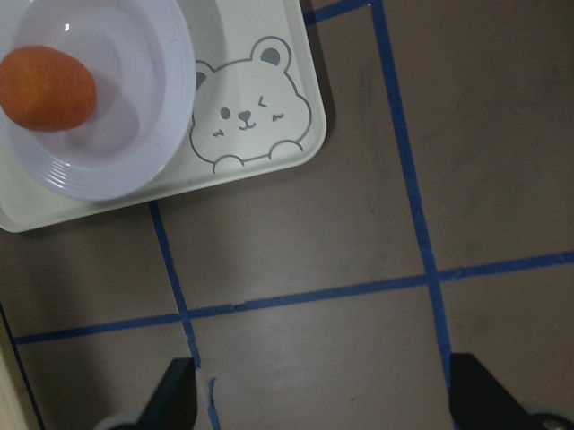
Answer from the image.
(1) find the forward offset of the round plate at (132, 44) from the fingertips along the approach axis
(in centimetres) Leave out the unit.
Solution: 23.6
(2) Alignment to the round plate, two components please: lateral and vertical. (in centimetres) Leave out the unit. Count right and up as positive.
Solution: -15.6, 19.3
